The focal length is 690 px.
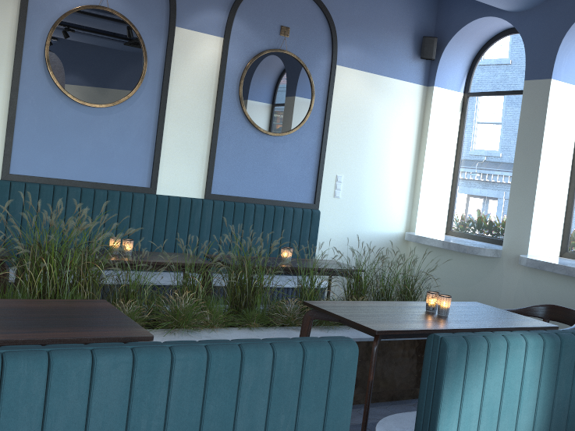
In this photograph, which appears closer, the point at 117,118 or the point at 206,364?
the point at 206,364

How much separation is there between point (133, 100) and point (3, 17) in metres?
1.20

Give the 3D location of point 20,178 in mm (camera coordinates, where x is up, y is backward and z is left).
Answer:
(300, -5729, 2167)

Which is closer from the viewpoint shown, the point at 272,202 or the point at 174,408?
the point at 174,408

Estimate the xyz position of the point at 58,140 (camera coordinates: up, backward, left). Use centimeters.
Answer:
(63, -587, 191)

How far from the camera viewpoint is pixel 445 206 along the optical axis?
806 centimetres

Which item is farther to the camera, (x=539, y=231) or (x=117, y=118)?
(x=539, y=231)

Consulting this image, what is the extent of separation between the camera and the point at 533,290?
21.0 ft

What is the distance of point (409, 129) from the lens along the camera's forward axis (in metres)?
7.79

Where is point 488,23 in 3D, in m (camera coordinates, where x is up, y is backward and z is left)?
(2.08, -7.38, -2.18)

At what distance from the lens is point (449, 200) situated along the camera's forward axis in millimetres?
8086

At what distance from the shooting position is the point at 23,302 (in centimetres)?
320

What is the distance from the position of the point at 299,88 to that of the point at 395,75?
1272mm

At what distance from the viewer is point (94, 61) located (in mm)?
5925

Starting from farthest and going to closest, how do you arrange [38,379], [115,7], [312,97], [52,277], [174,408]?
[312,97] > [115,7] > [52,277] > [174,408] > [38,379]

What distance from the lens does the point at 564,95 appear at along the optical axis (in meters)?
6.51

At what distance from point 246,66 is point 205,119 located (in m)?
0.66

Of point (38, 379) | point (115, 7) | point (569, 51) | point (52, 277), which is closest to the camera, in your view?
point (38, 379)

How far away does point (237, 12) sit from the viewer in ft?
21.5

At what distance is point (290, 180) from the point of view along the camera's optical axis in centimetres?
706

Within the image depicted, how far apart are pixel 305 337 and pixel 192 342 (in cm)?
41

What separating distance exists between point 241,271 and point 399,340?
1.20m

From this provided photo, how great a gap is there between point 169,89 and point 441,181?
3.40m
